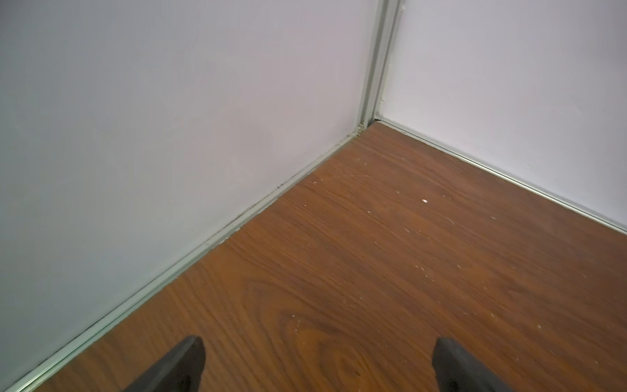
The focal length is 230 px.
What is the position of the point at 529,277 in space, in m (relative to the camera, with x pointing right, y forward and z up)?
(0.251, 0.264, -0.088)

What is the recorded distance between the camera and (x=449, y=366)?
0.077 m

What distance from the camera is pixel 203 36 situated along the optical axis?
210 mm

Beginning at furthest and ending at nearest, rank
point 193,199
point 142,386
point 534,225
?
point 534,225
point 193,199
point 142,386

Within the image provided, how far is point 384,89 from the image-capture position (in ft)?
1.545

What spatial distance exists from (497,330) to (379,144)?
0.303 meters

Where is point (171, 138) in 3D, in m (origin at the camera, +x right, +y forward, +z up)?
(-0.136, 0.229, 0.051)

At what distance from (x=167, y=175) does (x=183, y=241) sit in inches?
3.49

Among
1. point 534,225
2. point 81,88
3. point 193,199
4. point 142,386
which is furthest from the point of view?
point 534,225

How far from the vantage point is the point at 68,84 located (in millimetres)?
163

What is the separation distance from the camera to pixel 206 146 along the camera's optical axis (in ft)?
0.853

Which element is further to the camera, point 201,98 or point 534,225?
point 534,225

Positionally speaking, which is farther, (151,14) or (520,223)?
(520,223)

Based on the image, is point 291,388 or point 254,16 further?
point 254,16

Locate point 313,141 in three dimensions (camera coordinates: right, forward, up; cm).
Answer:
(0.0, 41.0, 8.7)

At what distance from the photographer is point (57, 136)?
0.170 m

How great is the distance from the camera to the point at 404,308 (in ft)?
0.768

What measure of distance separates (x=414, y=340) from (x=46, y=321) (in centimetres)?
34.1

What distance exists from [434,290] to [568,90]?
31.8 centimetres

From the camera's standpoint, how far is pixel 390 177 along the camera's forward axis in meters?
0.370

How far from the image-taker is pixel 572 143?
33.4 cm

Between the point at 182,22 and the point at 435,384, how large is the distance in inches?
13.77

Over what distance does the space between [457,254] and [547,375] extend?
0.121m
